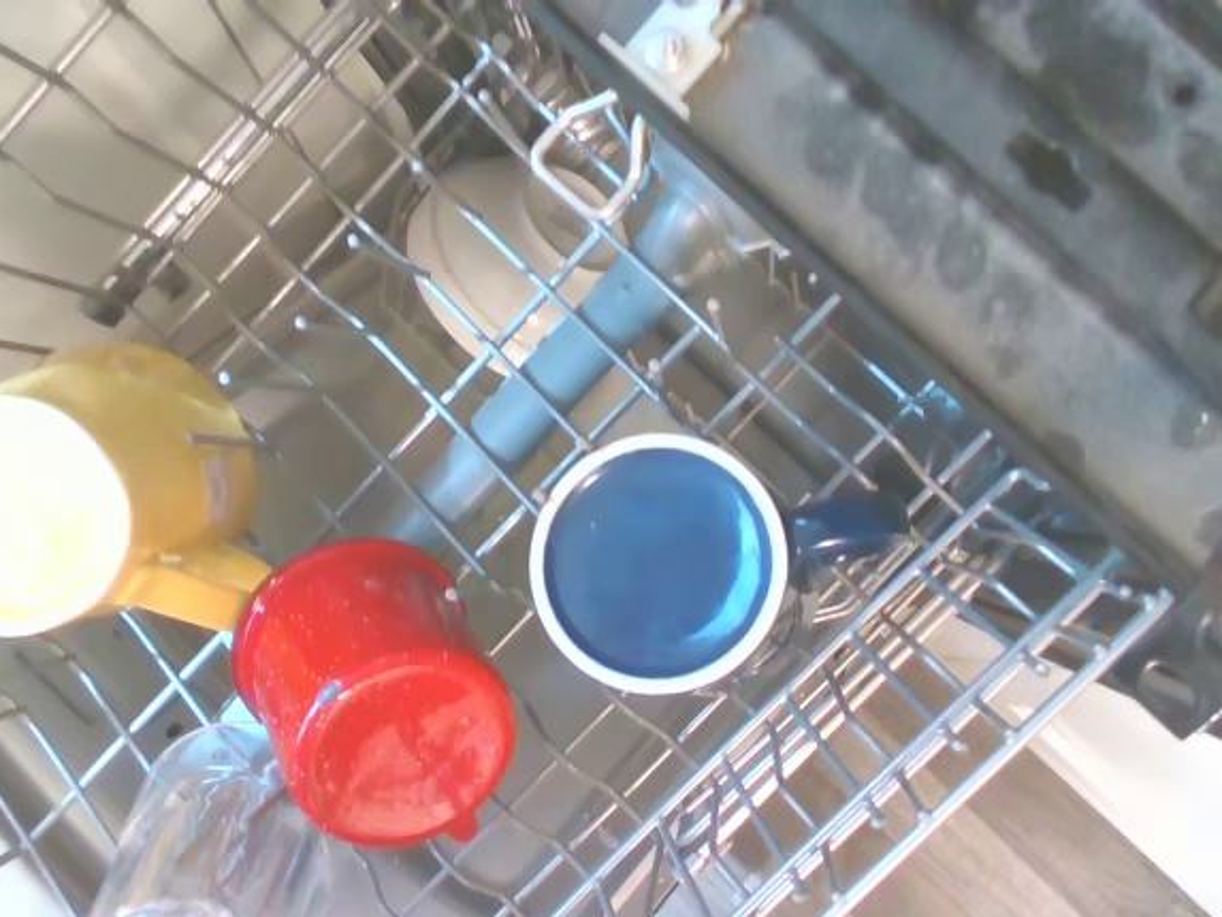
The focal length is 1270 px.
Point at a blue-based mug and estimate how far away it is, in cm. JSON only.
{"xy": [662, 564], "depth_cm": 41.7}
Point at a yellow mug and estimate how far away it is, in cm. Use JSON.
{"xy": [58, 493], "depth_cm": 42.4}
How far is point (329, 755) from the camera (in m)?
0.42
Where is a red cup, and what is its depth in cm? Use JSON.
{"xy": [374, 698], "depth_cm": 41.8}
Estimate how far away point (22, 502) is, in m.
0.42
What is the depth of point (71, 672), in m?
0.65
